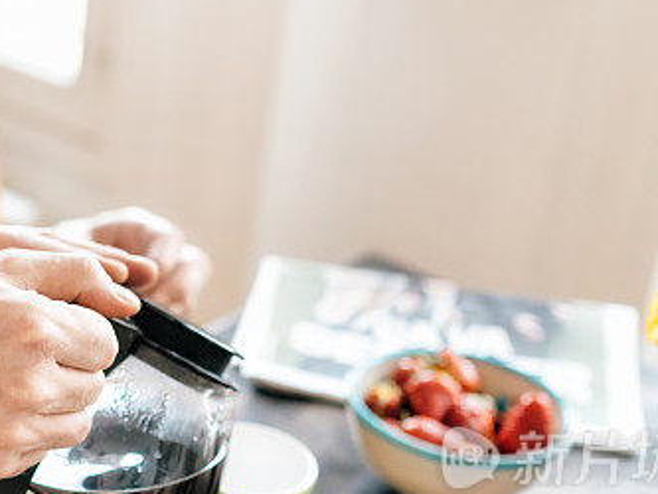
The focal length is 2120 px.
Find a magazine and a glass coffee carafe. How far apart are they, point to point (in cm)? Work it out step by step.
Magazine: at (437, 315), depth ≈ 146.0 cm
Glass coffee carafe: at (133, 459), depth ≈ 97.5 cm
Gap in the image plane ≈ 24.1 cm
Depth gap = 146.0 − 97.5 = 48.5 cm
Distance = √(gap in the image plane² + depth gap²) = √(24.1² + 48.5²) = 54.2 cm
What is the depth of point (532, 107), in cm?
189.3
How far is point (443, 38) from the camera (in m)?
1.944
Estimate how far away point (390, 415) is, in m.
1.242
